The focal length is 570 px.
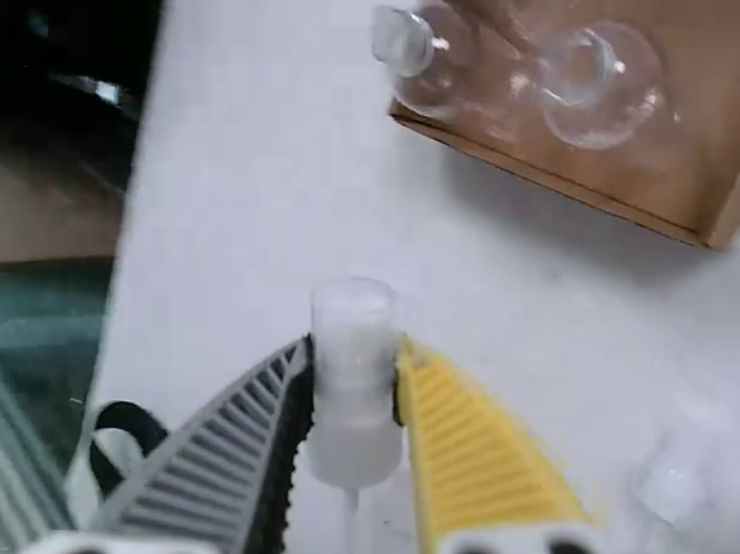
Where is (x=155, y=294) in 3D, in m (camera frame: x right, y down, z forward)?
(-0.190, 0.016, 0.508)

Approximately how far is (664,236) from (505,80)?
11.0 centimetres

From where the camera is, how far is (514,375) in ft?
1.032

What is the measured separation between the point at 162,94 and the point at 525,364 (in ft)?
1.233

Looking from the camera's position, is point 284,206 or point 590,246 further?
point 284,206

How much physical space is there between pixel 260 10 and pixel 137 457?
1.255 ft

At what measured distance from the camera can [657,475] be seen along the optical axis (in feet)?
0.895

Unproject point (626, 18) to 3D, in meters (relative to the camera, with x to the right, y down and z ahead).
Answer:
(0.121, -0.122, 0.266)

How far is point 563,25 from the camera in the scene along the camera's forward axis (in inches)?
10.96

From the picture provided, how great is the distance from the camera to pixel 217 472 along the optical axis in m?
0.090

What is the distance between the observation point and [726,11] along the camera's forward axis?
0.244 m

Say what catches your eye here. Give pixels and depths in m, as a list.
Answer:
- brown cardboard box (563,187): 0.277 m
- white table (283,168): 0.405 m

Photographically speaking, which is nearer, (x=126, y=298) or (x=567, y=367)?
(x=567, y=367)

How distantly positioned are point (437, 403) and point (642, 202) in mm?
205

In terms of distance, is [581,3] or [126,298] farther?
[126,298]

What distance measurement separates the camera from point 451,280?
0.334 meters

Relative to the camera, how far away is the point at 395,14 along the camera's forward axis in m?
0.182

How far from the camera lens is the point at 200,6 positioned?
447mm
